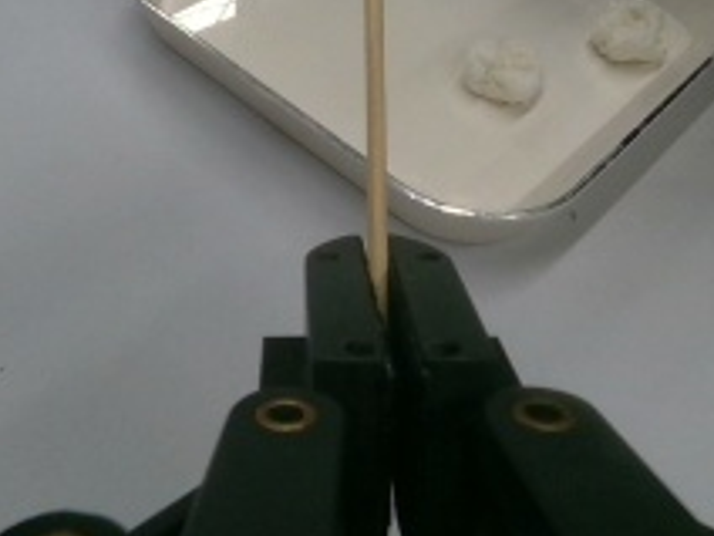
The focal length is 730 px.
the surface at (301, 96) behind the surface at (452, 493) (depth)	13.3 centimeters
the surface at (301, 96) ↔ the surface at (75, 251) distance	7.8 centimeters
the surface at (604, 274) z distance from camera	18.5 centimeters
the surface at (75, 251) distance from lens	16.9 centimeters
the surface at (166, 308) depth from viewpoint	16.3 centimeters
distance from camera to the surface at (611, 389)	16.6 centimeters
